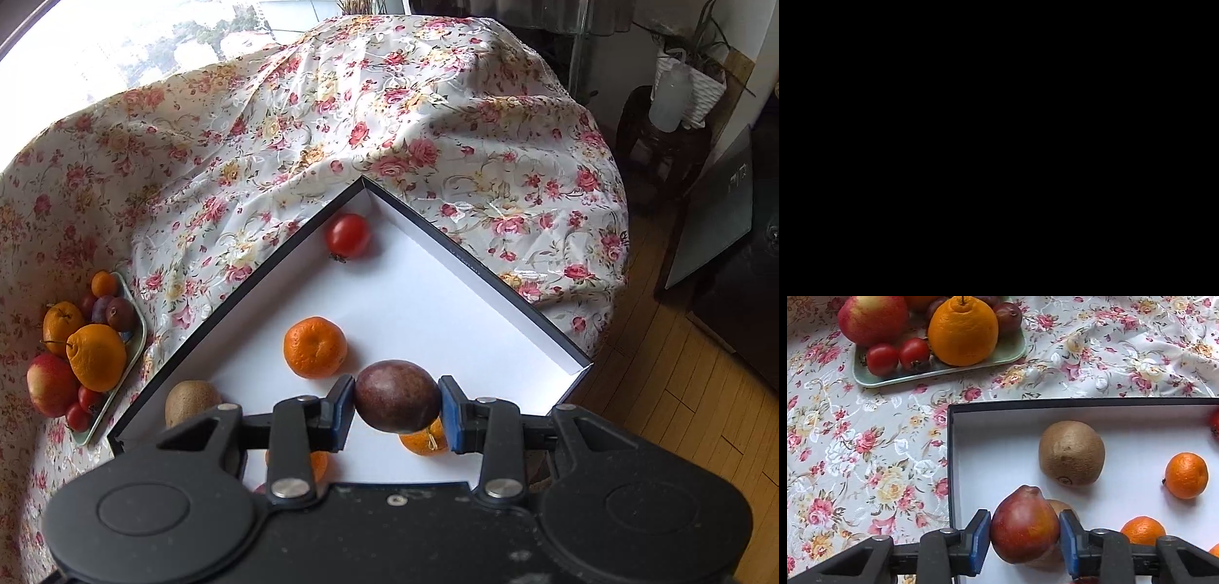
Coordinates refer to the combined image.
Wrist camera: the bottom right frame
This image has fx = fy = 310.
The kiwi @ 1072,452 measures 2 inches across.
The apple @ 872,311 and the red pear @ 1025,527 sit about 10 inches from each other.
